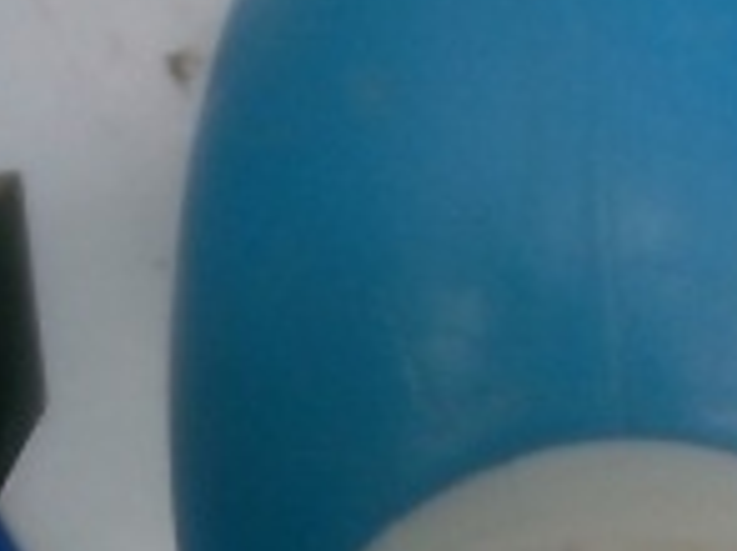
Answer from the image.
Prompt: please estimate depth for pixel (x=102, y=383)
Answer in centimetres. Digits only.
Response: 24.4

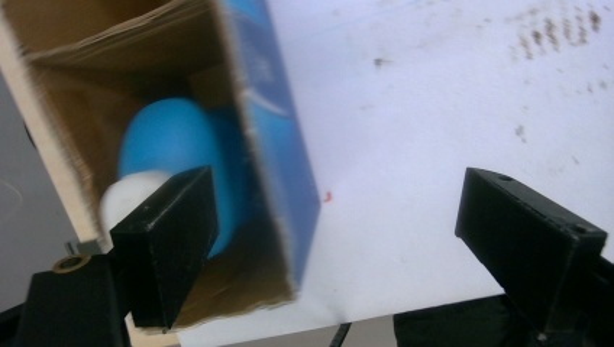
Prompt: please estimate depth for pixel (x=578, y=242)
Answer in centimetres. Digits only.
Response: 6.2

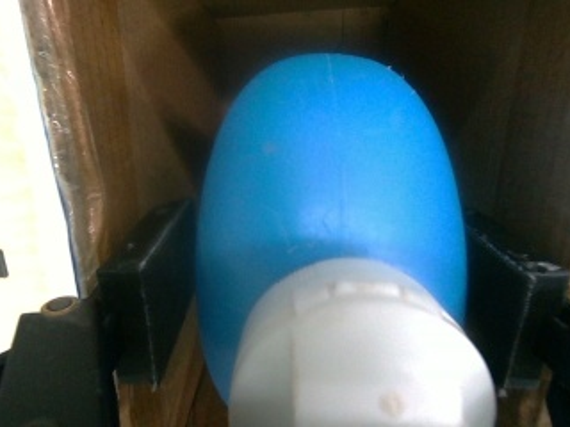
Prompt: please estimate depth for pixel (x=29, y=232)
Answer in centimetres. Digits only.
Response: 26.4

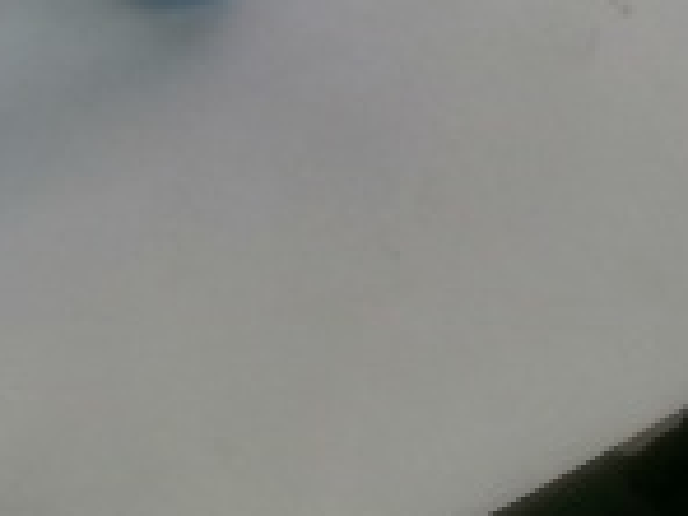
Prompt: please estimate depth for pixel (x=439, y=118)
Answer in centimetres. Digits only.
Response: 31.1

